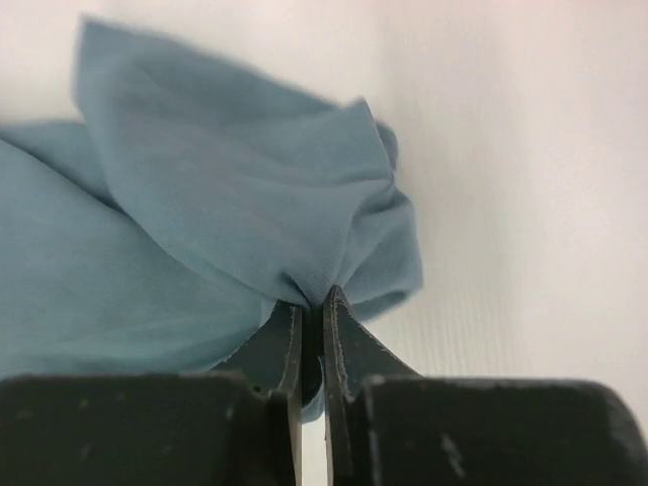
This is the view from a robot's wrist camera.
So how far away from us is the shirt at (227,192) in this picture? Round it. Not visible? Then just say 'skip'. 0.18 metres.
Can you tell me whether the point at (269,384) or the point at (584,278) is closer to the camera? The point at (269,384).
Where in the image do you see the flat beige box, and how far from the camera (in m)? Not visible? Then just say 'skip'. skip
